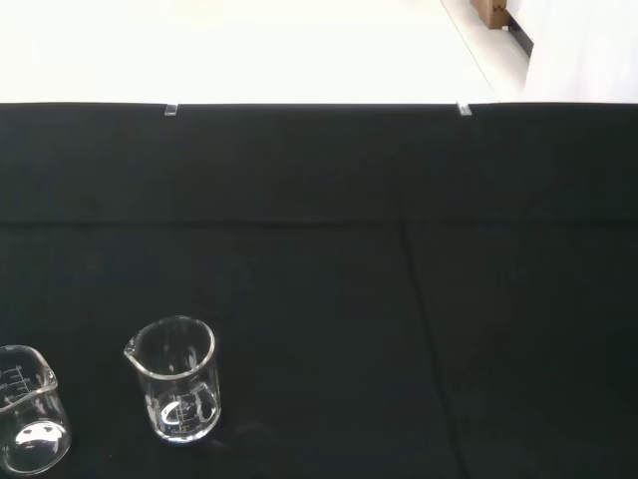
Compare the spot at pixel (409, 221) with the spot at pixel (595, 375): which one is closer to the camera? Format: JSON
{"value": "spot at pixel (595, 375)"}

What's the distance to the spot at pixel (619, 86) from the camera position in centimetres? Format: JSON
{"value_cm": 121.8}

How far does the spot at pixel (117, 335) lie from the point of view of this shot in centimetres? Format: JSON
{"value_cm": 64.1}

